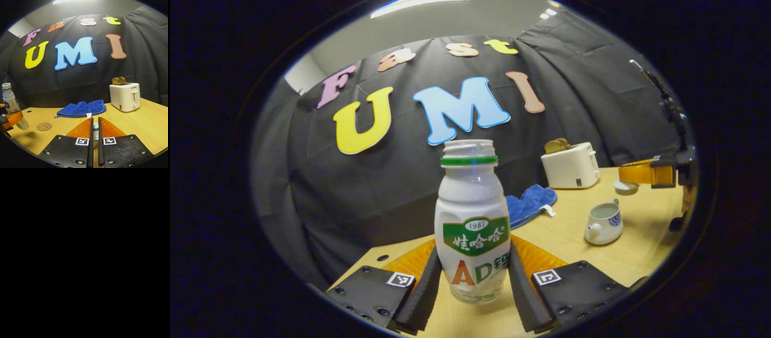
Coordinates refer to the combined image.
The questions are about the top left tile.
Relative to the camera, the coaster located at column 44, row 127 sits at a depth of 11.4 inches.
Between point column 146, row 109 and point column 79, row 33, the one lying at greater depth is point column 79, row 33.
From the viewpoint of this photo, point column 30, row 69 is 25.3 inches away.
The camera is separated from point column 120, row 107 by 14.7 inches.
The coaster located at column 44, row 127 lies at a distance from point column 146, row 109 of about 21.8 inches.
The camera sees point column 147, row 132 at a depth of 4.9 inches.
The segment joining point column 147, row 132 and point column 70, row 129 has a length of 12.2 inches.
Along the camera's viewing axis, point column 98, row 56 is 24.2 inches out.
